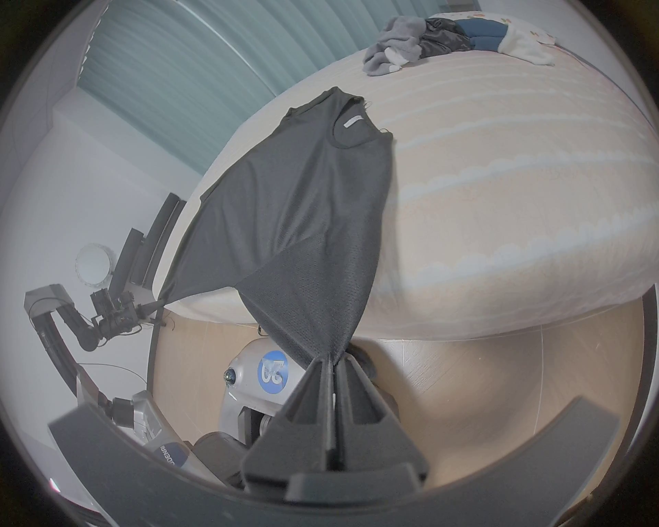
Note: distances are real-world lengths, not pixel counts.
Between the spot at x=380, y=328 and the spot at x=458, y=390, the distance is 0.41 m.
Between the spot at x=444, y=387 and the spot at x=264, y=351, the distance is 0.47 m.
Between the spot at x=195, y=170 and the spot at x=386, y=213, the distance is 3.15 m.
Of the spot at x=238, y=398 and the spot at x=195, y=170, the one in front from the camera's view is the spot at x=238, y=398.
